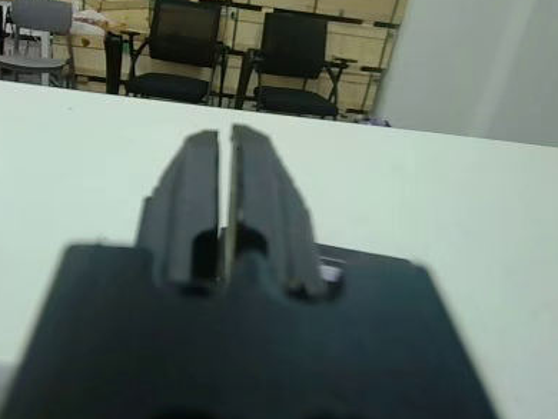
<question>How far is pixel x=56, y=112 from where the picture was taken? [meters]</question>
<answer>0.488 meters</answer>
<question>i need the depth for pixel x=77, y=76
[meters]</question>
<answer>2.570 meters</answer>
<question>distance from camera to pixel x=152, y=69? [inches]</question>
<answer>105.6 inches</answer>
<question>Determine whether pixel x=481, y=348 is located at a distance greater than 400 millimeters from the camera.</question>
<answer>No</answer>
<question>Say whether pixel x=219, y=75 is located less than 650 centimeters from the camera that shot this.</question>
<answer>Yes</answer>
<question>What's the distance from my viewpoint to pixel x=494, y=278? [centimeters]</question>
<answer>31.9 centimeters</answer>
